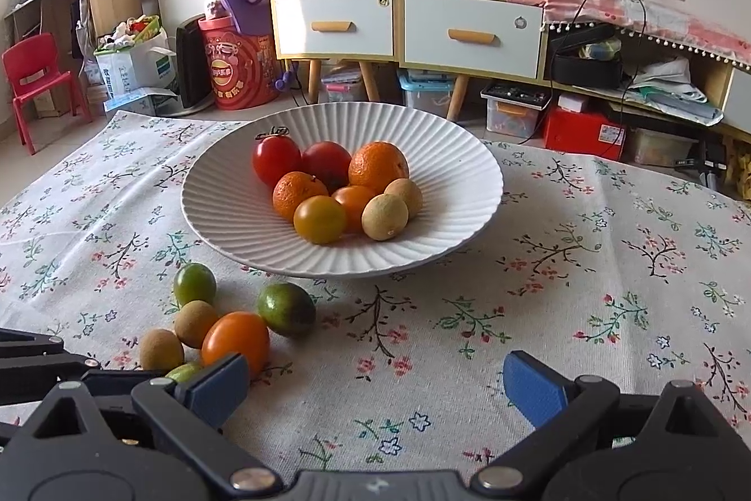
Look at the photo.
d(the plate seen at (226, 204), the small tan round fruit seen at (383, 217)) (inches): 4
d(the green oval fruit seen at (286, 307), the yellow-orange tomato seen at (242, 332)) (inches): 1
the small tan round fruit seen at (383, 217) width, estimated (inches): 1
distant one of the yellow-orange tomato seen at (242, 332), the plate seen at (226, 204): plate
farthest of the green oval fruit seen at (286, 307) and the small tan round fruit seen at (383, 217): small tan round fruit
